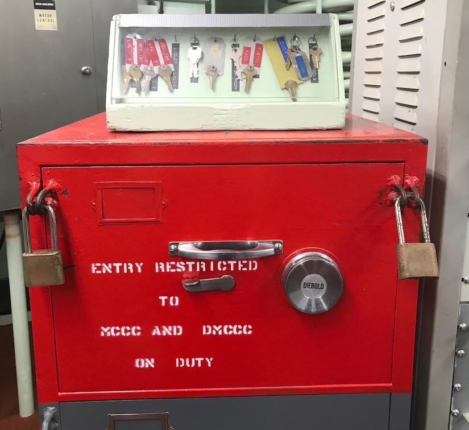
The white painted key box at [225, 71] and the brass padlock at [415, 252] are 33.8 cm apart.
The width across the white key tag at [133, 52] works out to 2.5 cm.
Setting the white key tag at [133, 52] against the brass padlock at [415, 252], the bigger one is the brass padlock.
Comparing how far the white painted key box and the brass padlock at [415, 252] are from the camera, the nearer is the brass padlock.
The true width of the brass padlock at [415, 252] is 4.3 cm.
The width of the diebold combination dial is 7.4 cm.
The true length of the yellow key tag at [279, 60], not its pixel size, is 5.8 cm.
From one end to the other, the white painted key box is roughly 30.1 cm.
